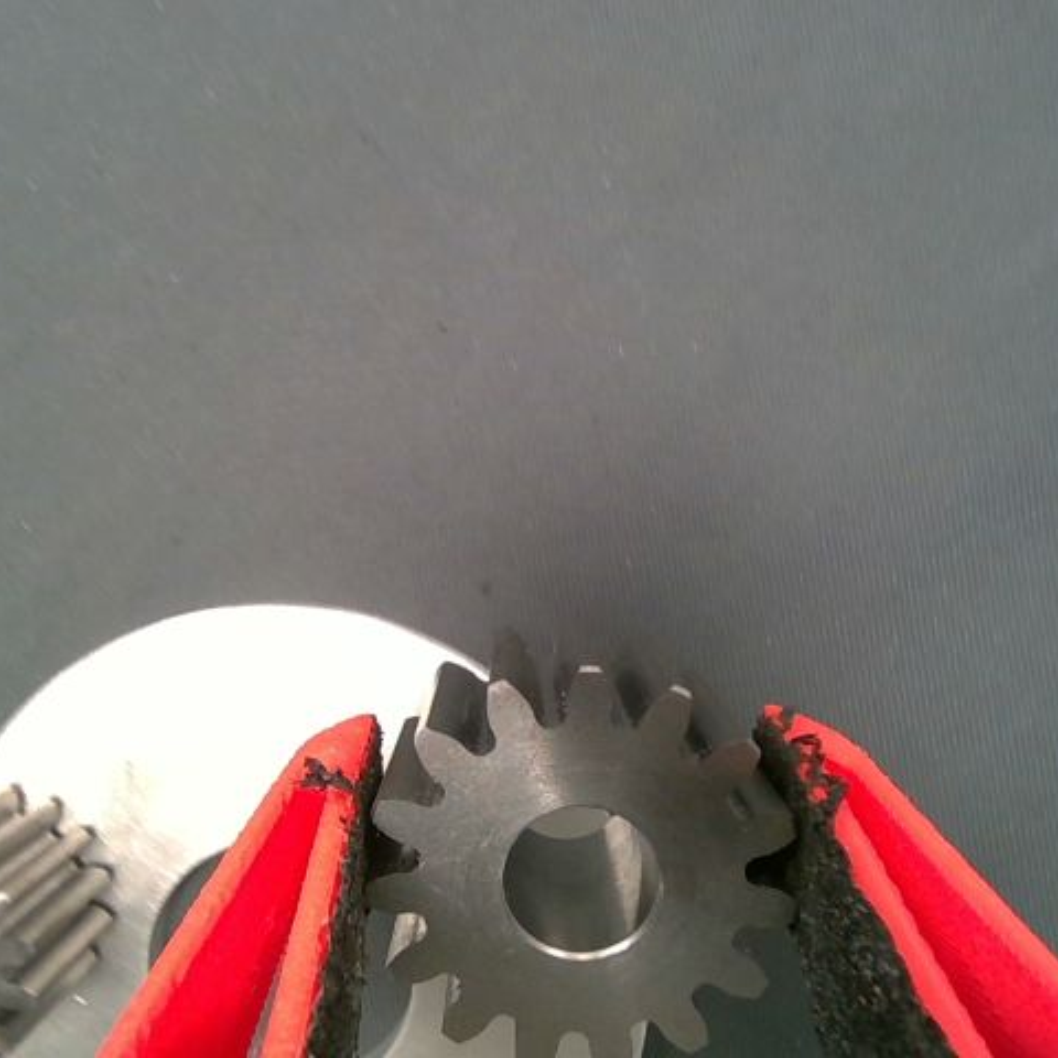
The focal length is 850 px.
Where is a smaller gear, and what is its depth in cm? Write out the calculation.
Location: (583, 867)
Edges: (376, 808), (781, 925)
Apparent size = √((781 - 376)² + (925 - 808)²) = 422 px
True size ≈ 4.0 cm
Depth = focal length · true size / apparent size = 850 · 4.0 / 422 = 8.1 cm
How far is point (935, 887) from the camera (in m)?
0.067
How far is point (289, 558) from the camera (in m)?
0.160
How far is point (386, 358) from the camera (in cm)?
15.9
